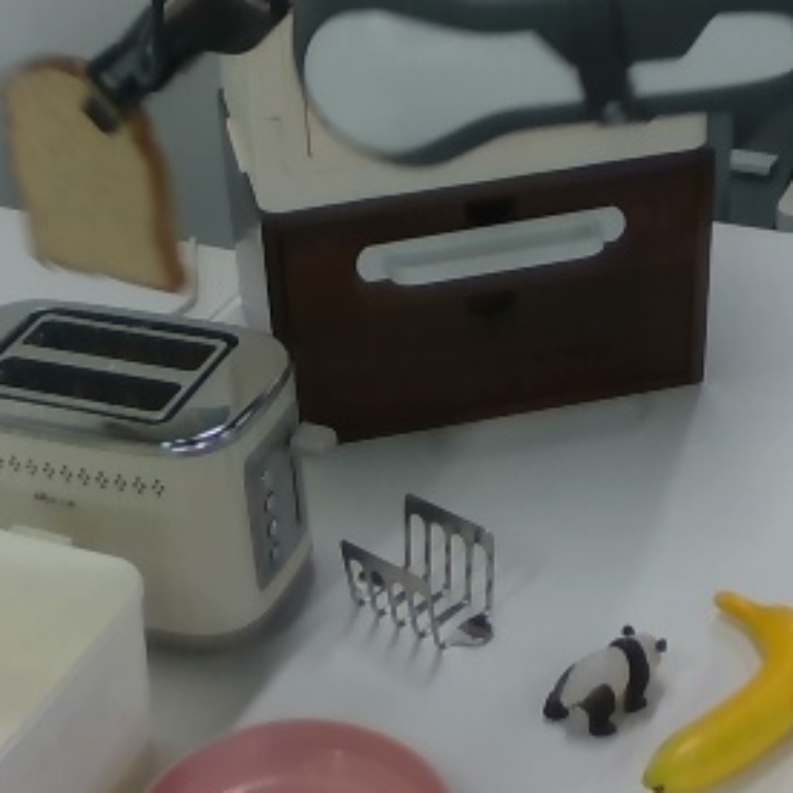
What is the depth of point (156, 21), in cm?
90.6
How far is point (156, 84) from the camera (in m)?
0.961
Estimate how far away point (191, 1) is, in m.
0.884
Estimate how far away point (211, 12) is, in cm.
88.3
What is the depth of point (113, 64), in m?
0.917
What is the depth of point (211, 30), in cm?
89.4
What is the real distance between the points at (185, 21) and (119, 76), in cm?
4.9
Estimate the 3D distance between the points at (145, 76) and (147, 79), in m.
0.002
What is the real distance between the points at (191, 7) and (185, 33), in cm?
1.8
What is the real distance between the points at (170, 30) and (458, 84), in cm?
23.6
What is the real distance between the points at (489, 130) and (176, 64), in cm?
26.3
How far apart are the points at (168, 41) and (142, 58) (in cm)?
1.8
